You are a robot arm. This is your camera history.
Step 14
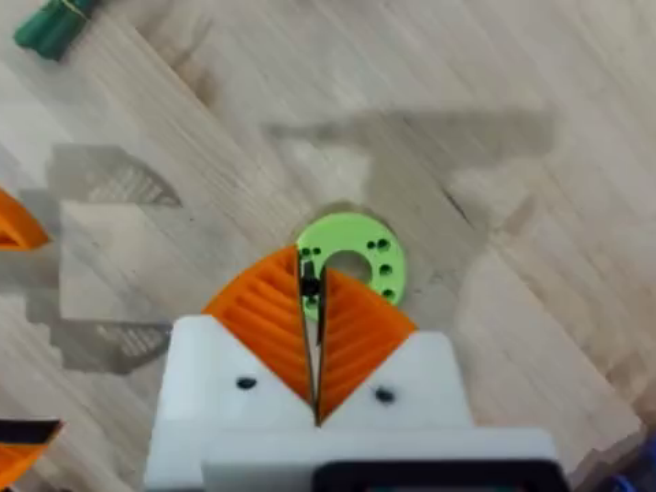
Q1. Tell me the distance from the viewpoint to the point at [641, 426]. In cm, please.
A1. The image puts the point at [641, 426] at a depth of 41.2 centimetres.

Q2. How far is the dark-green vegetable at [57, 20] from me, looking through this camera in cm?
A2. From the viewpoint of this photo, the dark-green vegetable at [57, 20] is 33.9 centimetres away.

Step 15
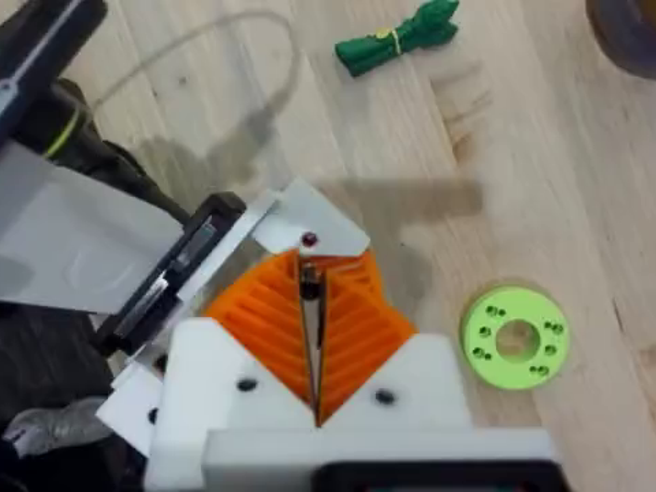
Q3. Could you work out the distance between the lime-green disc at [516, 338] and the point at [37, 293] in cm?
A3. In the real scene, the lime-green disc at [516, 338] and the point at [37, 293] are separated by 38.5 centimetres, point to point.

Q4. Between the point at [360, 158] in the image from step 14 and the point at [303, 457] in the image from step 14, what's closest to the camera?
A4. Between the point at [360, 158] in the image from step 14 and the point at [303, 457] in the image from step 14, the one more in the foreground is the point at [303, 457] in the image from step 14.

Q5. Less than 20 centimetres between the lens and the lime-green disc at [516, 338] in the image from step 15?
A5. No

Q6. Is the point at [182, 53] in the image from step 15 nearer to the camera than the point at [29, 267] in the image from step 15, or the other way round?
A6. Between the point at [182, 53] in the image from step 15 and the point at [29, 267] in the image from step 15, the nearer to the camera turns out to be the point at [29, 267] in the image from step 15.

